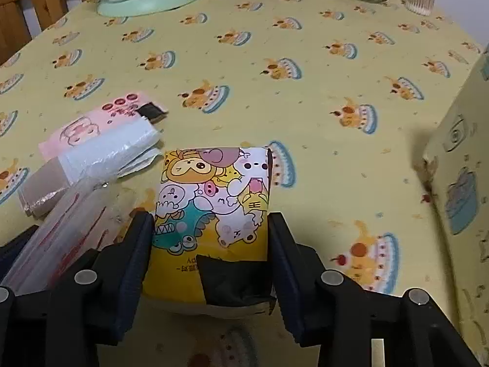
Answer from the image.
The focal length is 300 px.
1. I'm wondering whether the cartoon tissue pack is less wide than 1 inch. Return a boolean.
false
2. Of the desk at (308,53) and the cartoon tissue pack, which lies nearer to the camera? Answer in a sentence.
Depth-wise, of the desk and the cartoon tissue pack, the nearer is the cartoon tissue pack.
3. need distance the cartoon tissue pack at (211,199) to the desk
Answer in a sentence.
The real-world distance between the cartoon tissue pack and the desk is approximately 8.6 inches.
